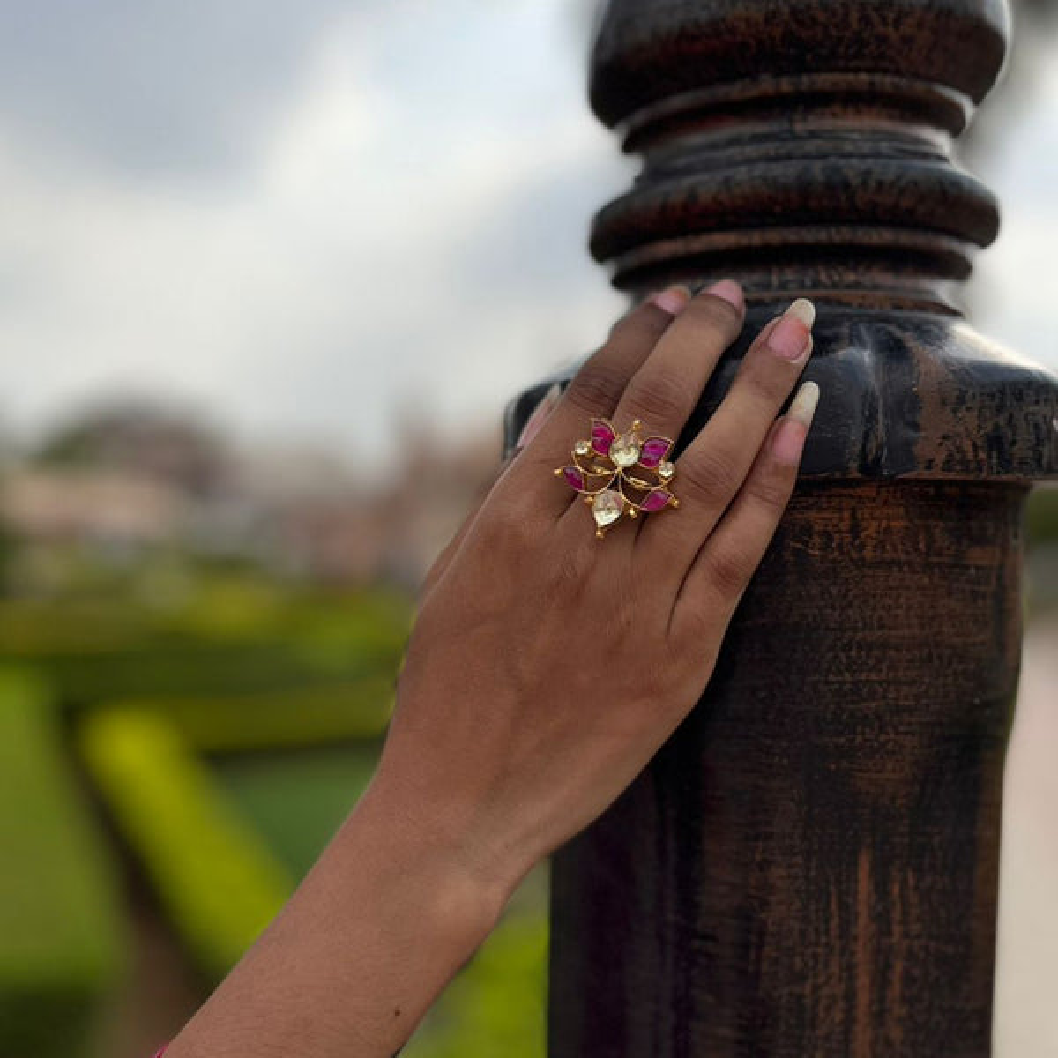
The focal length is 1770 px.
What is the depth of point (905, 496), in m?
0.53
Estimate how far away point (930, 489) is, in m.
0.53
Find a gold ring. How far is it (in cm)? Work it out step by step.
Pixel: (621, 473)
Edge pixels: (556, 468), (670, 482)
Size in pixels = sqrt((670 - 556)**2 + (482 - 468)**2) = 115 px
True size ~ 3.4 cm
Distance from the camera = focal length * true size / size in pixels = 1770 * 3.4 / 115 = 52.3 cm
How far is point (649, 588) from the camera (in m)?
0.52
